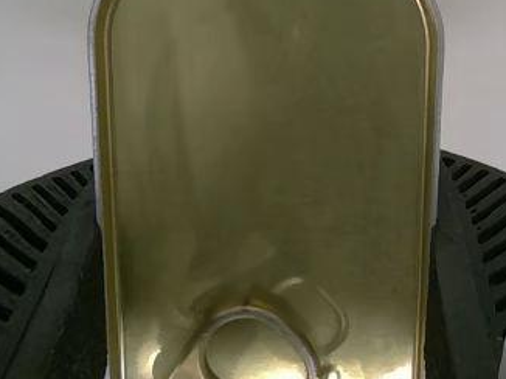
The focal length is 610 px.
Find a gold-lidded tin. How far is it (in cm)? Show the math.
Position in the image: (266, 59)
Endpoints: (101, 213), (432, 213)
Apparent size = 432 - 101 = 331 px
Physical size ≈ 5.1 cm
Distance from the camera = focal length × physical size / apparent size = 610 × 5.1 / 331 = 9.4 cm
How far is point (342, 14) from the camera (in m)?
0.09
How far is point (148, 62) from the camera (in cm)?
9.2
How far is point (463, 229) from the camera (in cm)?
9.4
